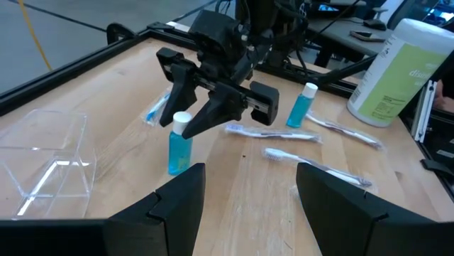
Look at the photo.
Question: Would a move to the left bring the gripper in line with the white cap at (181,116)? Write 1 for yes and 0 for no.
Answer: 1

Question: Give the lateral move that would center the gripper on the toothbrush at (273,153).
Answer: It's 6.2 cm right.

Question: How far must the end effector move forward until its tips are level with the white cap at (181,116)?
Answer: Roughly 16.0 cm ahead of the tips.

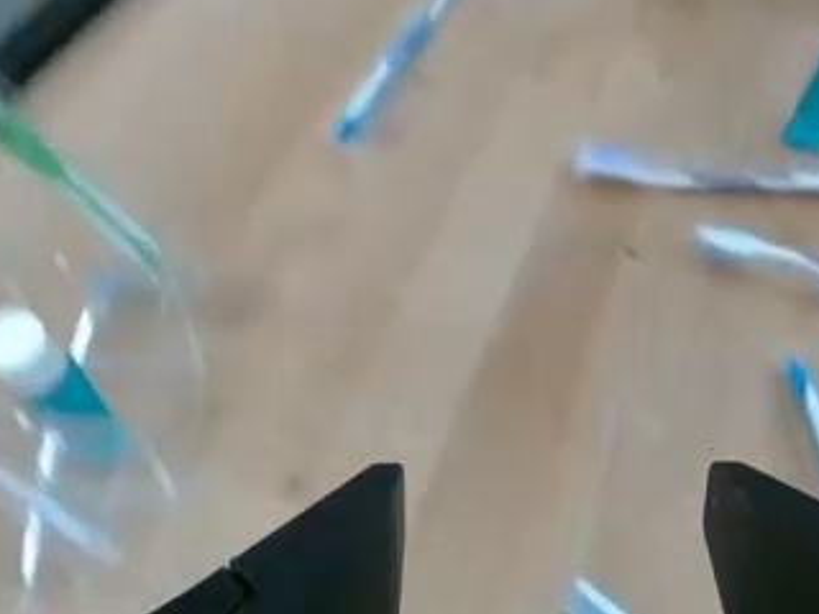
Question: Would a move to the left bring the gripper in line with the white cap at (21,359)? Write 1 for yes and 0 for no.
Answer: 1

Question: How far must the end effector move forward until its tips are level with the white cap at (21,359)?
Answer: Roughly 15.3 cm ahead of the tips.

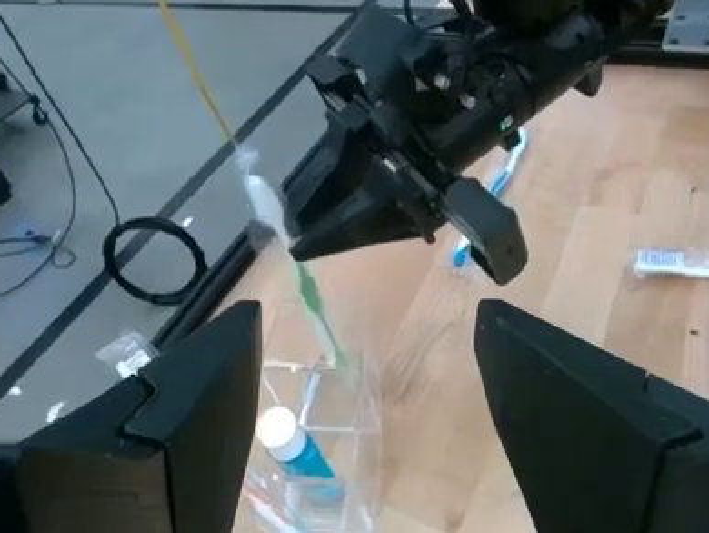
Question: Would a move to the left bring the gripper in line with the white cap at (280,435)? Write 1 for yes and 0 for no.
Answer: 1

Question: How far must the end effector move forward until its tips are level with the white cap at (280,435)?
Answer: Roughly 15.6 cm ahead of the tips.

